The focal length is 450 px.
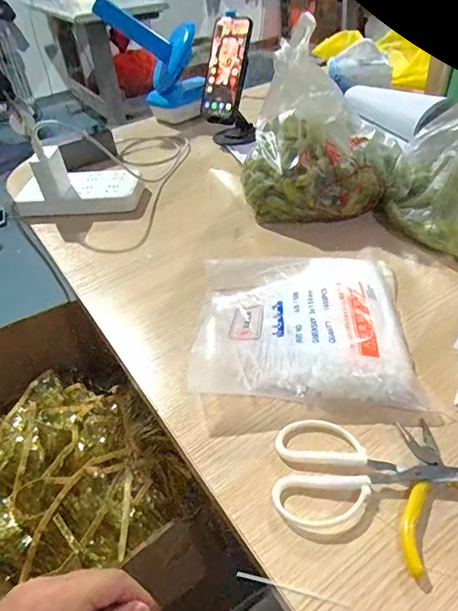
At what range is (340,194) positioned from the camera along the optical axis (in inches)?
22.24

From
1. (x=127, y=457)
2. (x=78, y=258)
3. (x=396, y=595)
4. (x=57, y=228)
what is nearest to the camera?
(x=396, y=595)

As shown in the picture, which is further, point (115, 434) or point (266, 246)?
point (115, 434)

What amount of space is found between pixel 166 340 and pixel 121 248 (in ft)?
0.673

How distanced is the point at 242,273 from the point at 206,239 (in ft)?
0.375

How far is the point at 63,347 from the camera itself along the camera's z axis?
3.298ft

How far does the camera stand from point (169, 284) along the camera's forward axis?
21.65 inches

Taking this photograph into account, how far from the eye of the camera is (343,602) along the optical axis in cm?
28.7

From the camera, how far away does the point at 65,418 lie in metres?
0.884

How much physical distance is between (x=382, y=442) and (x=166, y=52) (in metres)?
0.890

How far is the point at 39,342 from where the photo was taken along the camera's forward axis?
0.967 m

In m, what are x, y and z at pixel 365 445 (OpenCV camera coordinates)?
(0.110, 0.113, 0.363)

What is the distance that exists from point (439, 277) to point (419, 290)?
0.142 feet

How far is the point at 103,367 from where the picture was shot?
1.058 metres

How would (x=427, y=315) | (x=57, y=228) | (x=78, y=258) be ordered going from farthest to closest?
1. (x=57, y=228)
2. (x=78, y=258)
3. (x=427, y=315)

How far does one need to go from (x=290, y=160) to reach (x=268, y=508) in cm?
41.7

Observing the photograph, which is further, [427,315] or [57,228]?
[57,228]

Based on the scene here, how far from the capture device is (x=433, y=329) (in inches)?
17.64

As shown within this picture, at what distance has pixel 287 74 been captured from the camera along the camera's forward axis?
57.2cm

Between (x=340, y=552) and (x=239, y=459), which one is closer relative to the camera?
(x=340, y=552)

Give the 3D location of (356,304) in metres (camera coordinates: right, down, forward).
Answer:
(0.127, -0.001, 0.443)

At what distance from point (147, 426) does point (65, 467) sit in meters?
0.165

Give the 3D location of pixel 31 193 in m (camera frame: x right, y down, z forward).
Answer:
(-0.299, -0.170, 0.682)
